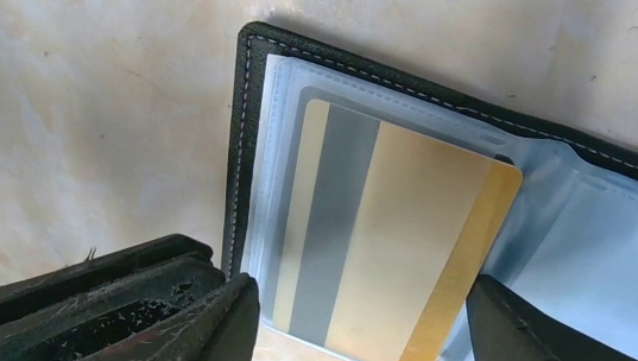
nearer of point (189, 352) and point (44, 158) = point (189, 352)
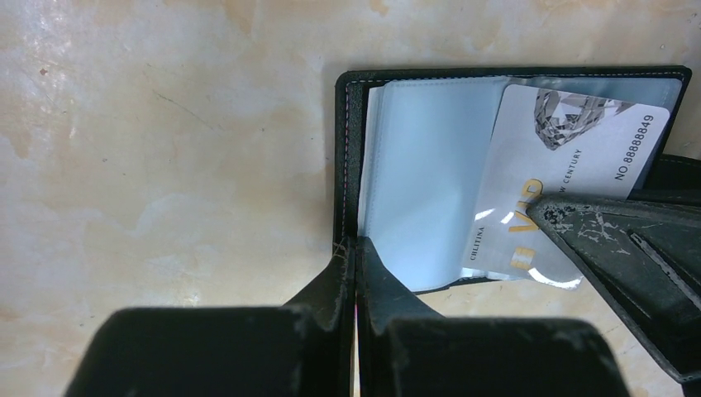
nearer of point (495, 69) and point (206, 77) = point (206, 77)
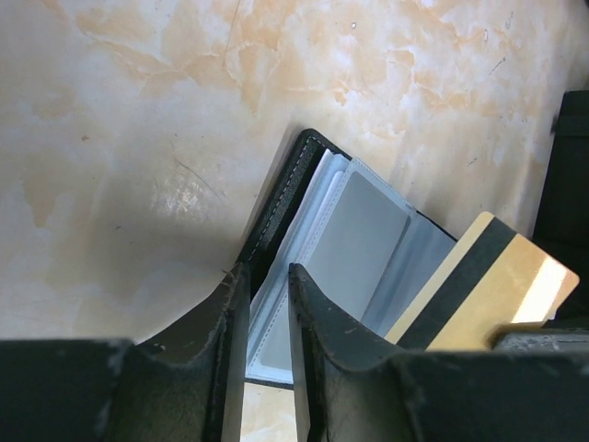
nearer of point (445, 271) and point (331, 316) = point (331, 316)
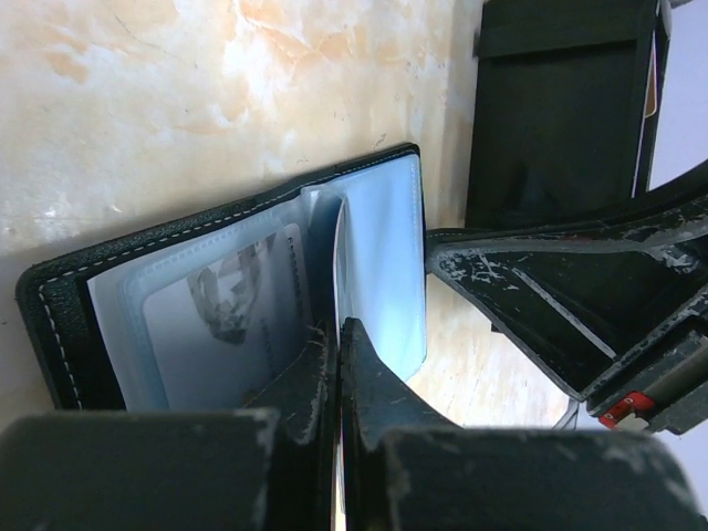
nearer of point (468, 372) and point (490, 63) = point (490, 63)
